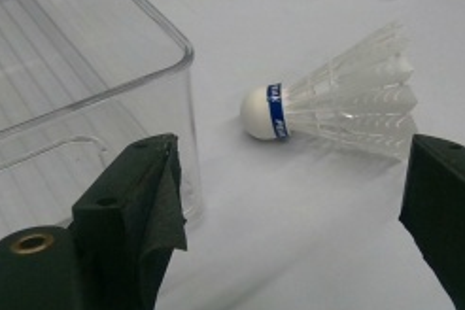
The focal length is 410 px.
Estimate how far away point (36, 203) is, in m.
0.177
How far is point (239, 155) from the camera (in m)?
0.203
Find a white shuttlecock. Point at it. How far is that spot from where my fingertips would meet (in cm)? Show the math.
Where the fingertips would meet: at (290, 173), depth ≈ 10.8 cm
White shuttlecock: at (348, 104), depth ≈ 17.8 cm
Ahead = object depth - fingertip depth = 17.8 - 10.8 = 7.0 cm
Right of the fingertips ≈ 2.8 cm
Down from the fingertips ≈ -3.3 cm
Total distance = sqrt(ahead^2 + right^2 + down^2) = sqrt(7.0^2 + 2.8^2 + (-3.3)^2) = 8.2 cm
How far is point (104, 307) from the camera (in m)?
0.079
